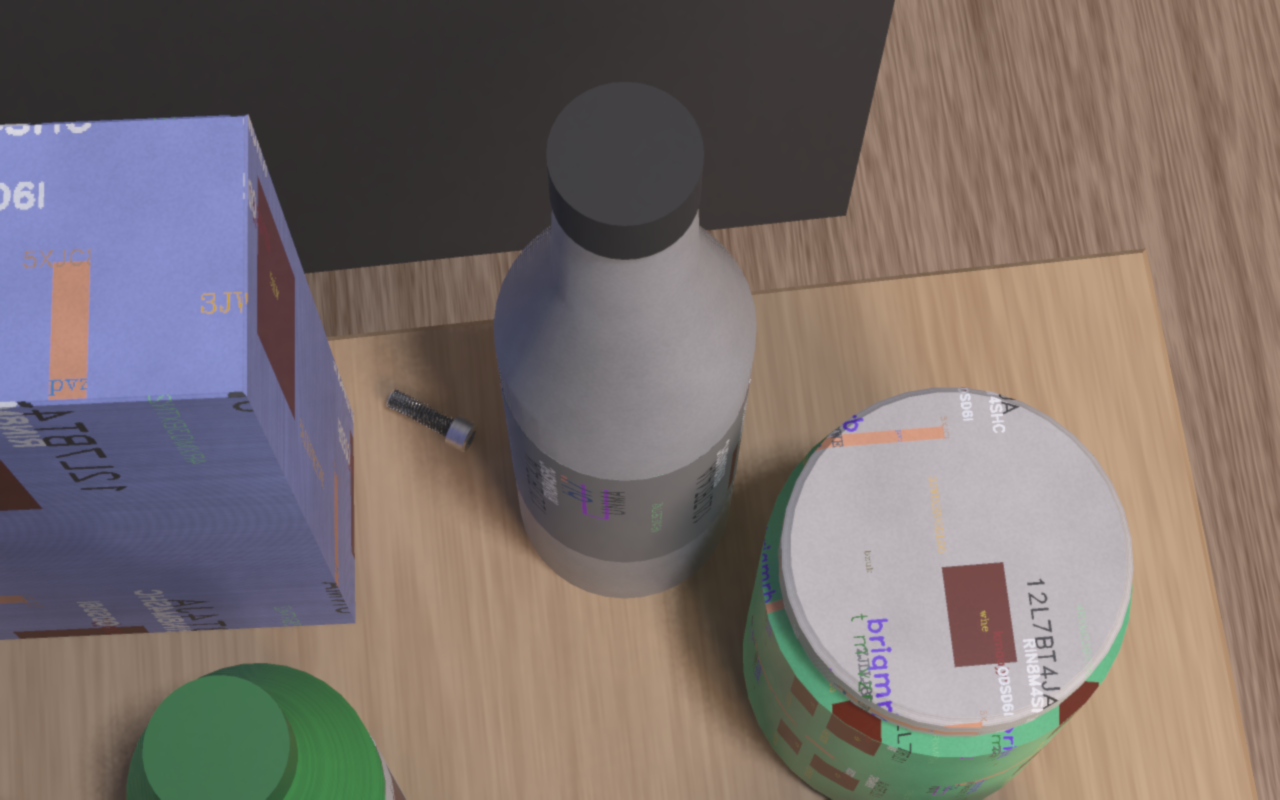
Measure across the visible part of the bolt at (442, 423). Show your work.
Physical size ~ 2.8 cm
Edge pixels: (388, 397), (473, 439)
Size in pixels = sqrt((473 - 388)**2 + (439 - 397)**2) = 95 px
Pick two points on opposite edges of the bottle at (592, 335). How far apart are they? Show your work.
Physical size ~ 5.9 cm
Edge pixels: (494, 321), (752, 358)
Size in pixels = sqrt((752 - 494)**2 + (358 - 321)**2) = 261 px
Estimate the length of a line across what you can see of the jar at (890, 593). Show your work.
Physical size ~ 8.8 cm
Edge pixels: (753, 593), (1131, 593)
Size in pixels = 1131 - 753 = 378 px
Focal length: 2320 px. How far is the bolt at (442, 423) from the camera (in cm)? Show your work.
Distance = focal length * physical size / size in pixels = 2320 * 2.8 / 95 = 68.4 cm
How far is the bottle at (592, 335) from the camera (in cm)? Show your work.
Distance = focal length * physical size / size in pixels = 2320 * 5.9 / 261 = 52.4 cm
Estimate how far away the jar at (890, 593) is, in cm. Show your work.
Distance = focal length * physical size / size in pixels = 2320 * 8.8 / 378 = 54.0 cm
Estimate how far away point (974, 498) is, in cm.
53.5
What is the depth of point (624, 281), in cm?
46.3
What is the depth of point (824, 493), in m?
0.536
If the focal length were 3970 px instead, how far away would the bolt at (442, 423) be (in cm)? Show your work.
Distance = focal length * physical size / size in pixels = 3970 * 2.8 / 95 = 117.0 cm
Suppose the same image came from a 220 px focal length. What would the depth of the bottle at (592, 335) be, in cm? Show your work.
Distance = focal length * physical size / size in pixels = 220 * 5.9 / 261 = 5.0 cm
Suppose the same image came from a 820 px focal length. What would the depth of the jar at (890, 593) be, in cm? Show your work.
Distance = focal length * physical size / size in pixels = 820 * 8.8 / 378 = 19.1 cm
